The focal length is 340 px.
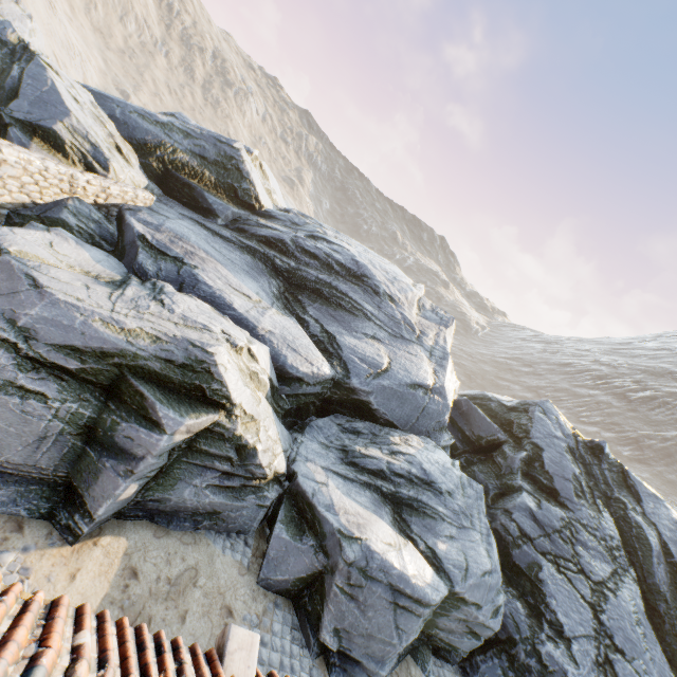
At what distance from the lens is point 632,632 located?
988cm

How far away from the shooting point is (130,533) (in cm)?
653

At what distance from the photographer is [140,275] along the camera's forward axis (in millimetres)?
9898

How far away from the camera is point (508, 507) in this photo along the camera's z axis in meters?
12.3

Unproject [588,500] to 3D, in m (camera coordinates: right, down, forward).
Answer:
(9.62, 6.24, 13.02)

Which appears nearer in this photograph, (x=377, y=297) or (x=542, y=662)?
(x=542, y=662)

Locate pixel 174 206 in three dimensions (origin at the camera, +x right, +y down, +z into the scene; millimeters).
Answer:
(-7365, -5897, 15156)

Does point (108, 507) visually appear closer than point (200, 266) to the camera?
Yes

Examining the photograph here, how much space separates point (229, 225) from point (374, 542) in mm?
14537

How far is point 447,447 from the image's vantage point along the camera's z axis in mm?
13938

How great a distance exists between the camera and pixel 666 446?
60812 millimetres

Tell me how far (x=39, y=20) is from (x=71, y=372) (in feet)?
261

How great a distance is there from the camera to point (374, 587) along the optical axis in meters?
7.30

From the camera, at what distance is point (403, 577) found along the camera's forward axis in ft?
24.3

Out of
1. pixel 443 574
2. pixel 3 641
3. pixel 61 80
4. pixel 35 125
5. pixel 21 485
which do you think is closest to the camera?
pixel 3 641

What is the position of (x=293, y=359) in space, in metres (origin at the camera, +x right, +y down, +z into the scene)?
(-1.34, 0.62, 10.10)

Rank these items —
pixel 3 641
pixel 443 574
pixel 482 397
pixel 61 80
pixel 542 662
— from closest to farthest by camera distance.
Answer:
pixel 3 641
pixel 443 574
pixel 542 662
pixel 61 80
pixel 482 397

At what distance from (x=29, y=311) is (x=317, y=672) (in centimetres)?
867

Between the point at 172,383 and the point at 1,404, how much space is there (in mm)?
2382

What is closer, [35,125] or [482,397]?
[35,125]

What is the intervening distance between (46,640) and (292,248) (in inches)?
578

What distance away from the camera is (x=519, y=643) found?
9344 millimetres

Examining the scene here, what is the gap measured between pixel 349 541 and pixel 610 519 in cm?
1143
